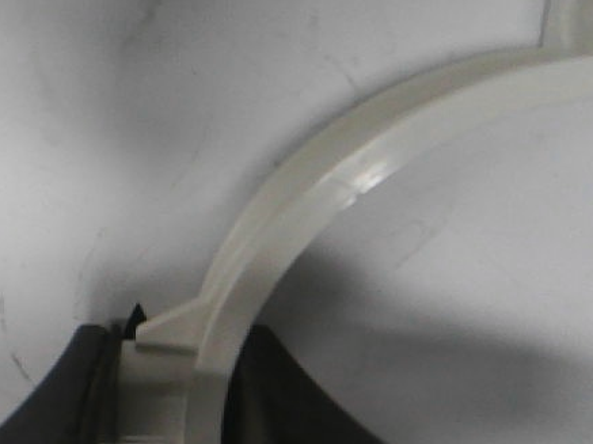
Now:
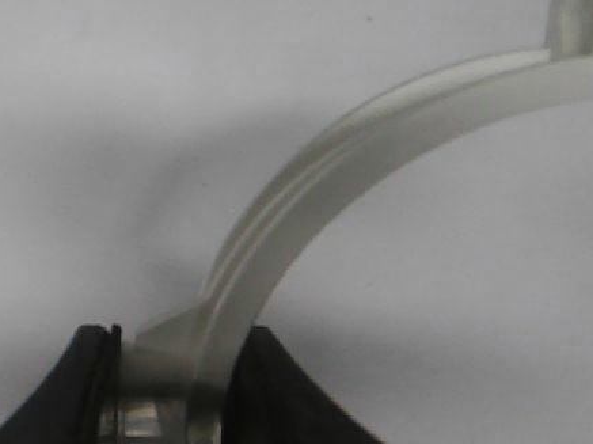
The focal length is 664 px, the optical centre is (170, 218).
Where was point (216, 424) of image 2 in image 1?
moved
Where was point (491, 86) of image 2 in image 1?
moved
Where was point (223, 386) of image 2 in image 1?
moved
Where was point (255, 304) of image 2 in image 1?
moved
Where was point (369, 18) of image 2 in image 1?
out of view
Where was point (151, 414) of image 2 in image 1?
moved
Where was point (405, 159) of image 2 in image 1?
moved
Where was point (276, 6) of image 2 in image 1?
out of view
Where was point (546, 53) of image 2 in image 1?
moved
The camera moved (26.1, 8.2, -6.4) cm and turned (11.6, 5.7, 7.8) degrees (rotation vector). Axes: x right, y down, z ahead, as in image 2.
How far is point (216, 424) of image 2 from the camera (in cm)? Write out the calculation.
Match in image 1: it moved, so can't triangulate
Depth by eye ≈ 11.4 cm
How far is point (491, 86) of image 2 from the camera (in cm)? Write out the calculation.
Match in image 1: it moved, so can't triangulate
Depth by eye ≈ 10.0 cm
